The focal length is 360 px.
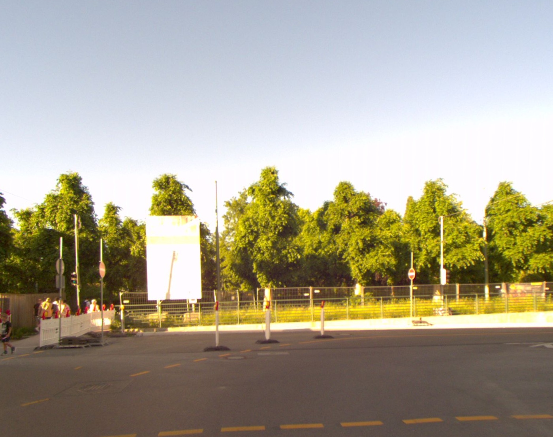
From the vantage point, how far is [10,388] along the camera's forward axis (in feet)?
21.8

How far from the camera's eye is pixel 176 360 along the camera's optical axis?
376 inches

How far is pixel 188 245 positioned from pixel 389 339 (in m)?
12.4

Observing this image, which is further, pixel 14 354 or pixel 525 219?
pixel 525 219

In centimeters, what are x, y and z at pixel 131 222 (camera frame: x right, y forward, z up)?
(-1566, 3950, -60)

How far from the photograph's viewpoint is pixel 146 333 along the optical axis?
17.3 m

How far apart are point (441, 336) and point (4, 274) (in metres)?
33.5

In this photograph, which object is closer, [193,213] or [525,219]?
[193,213]

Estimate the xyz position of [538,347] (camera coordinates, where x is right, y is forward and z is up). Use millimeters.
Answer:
(8986, 11743, -4371)

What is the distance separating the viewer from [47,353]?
1156 cm

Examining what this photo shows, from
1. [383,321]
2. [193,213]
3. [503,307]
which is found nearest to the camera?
[383,321]

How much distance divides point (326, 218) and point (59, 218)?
18635 millimetres

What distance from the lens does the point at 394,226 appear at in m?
35.9

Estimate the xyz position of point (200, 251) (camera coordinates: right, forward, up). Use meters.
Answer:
(-4.50, 21.12, -2.02)

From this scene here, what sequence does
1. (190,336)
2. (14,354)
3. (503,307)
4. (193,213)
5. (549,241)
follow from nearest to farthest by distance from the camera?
(14,354) → (190,336) → (503,307) → (193,213) → (549,241)

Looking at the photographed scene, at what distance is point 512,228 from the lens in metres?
30.7

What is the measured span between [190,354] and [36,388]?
14.8 feet

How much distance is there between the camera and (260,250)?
2604 centimetres

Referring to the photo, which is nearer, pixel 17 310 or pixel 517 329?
pixel 17 310

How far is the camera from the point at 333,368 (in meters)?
8.21

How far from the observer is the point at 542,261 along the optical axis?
28111 millimetres

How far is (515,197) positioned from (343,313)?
21.1 m

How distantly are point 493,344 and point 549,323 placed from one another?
12.3 metres
